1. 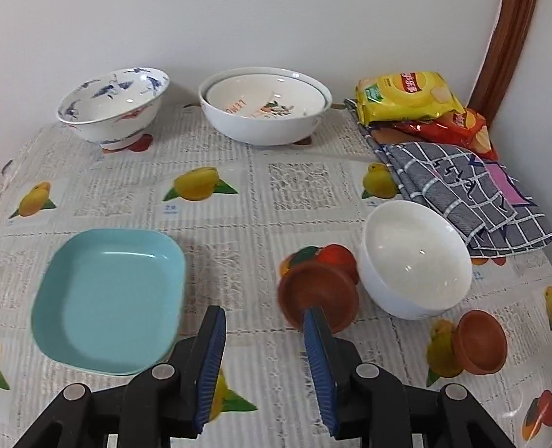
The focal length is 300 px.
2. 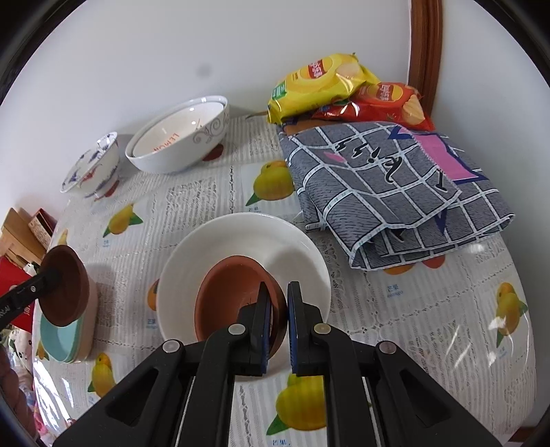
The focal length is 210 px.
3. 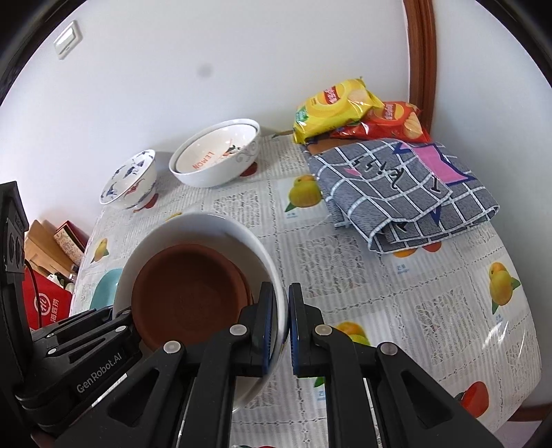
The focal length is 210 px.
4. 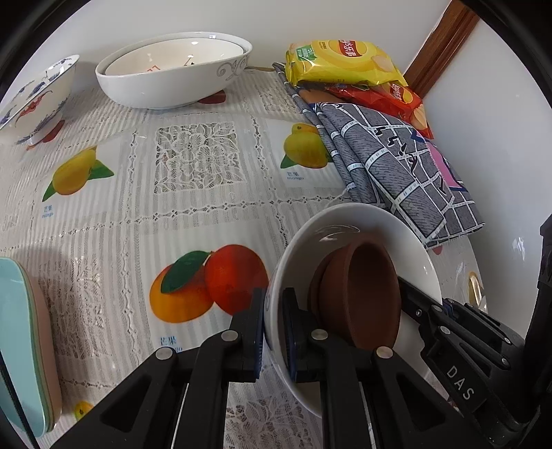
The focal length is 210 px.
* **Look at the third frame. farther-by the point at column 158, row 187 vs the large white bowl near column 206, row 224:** 13 inches
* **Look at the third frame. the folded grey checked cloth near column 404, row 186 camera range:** 10 inches
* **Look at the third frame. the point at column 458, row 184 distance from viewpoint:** 9 inches
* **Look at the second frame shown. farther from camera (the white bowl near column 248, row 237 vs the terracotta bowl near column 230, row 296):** the white bowl
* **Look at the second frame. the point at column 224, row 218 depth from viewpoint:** 6 inches
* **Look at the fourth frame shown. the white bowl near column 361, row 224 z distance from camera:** 5 inches
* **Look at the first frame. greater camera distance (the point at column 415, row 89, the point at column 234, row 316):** the point at column 415, row 89
